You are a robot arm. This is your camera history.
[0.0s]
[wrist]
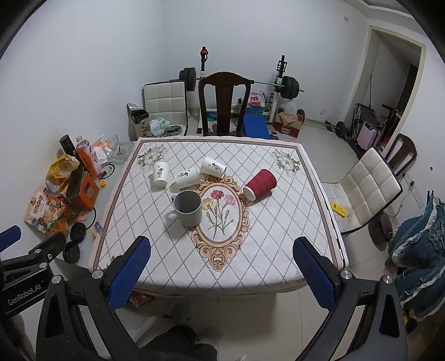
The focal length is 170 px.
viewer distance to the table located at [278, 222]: 58 centimeters
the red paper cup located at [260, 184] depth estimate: 60 centimeters
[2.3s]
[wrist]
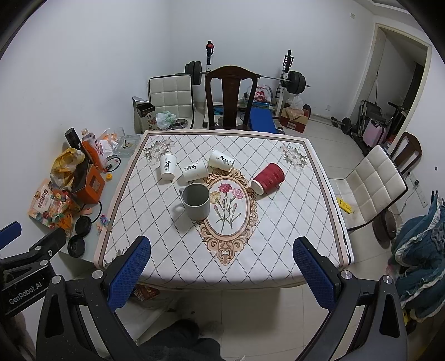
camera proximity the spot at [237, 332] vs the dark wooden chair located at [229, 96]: the spot at [237, 332]
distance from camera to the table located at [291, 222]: 56 centimeters
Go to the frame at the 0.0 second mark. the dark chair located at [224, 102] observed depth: 130 centimeters
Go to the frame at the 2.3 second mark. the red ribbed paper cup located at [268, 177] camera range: 59 centimeters
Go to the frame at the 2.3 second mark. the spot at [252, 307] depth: 94 centimeters
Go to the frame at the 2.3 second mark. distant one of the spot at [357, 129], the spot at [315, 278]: the spot at [357, 129]
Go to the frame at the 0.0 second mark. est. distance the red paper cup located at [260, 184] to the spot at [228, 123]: 99 centimeters
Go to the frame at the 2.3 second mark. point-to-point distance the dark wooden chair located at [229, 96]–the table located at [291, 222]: 114 centimeters
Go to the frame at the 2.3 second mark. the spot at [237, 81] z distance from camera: 118 centimeters
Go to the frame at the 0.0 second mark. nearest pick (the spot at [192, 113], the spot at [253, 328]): the spot at [253, 328]
